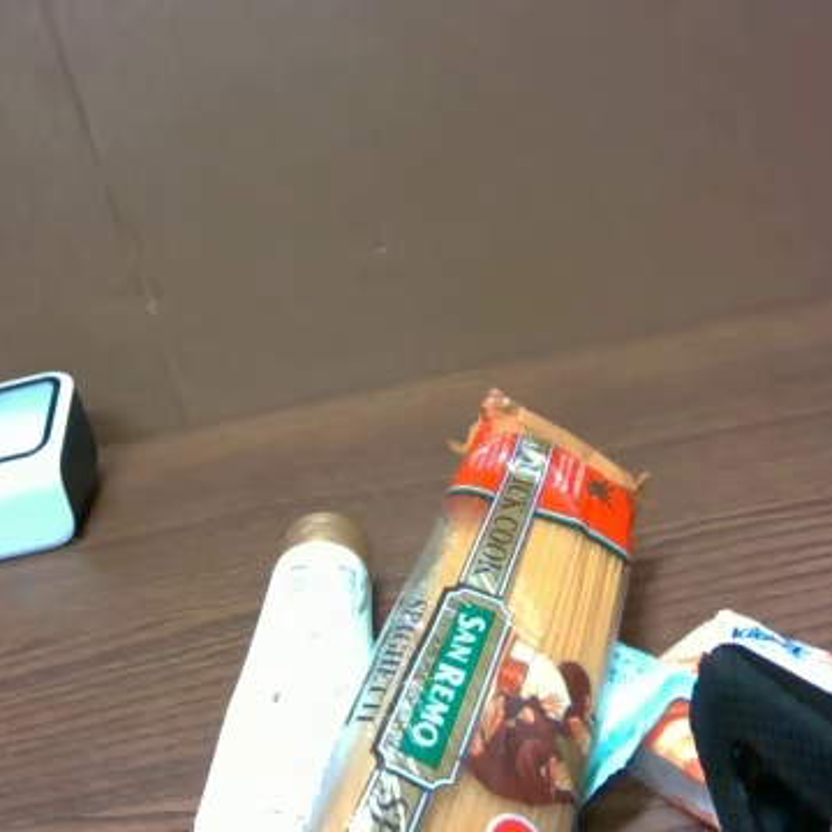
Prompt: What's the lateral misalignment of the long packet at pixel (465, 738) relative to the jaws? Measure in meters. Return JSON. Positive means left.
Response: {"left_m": -0.043}

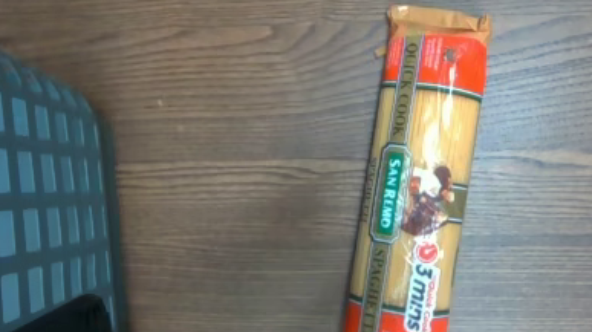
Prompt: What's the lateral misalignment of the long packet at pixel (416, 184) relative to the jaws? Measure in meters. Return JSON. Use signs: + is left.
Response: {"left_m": -0.042}

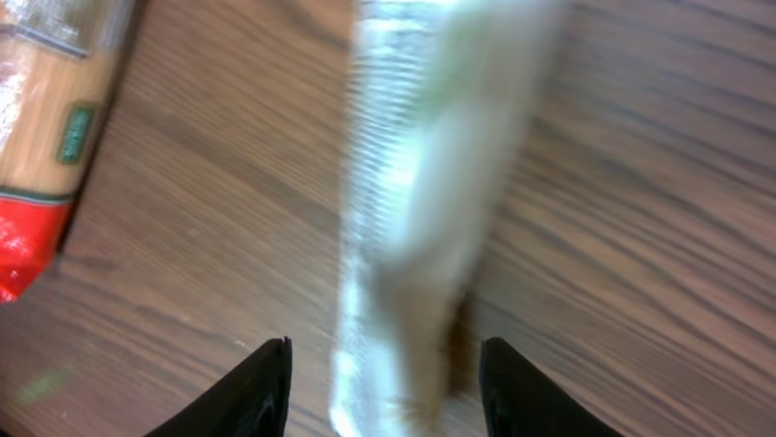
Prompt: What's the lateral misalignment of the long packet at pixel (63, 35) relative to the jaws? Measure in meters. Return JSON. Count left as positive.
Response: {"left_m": 0.123}

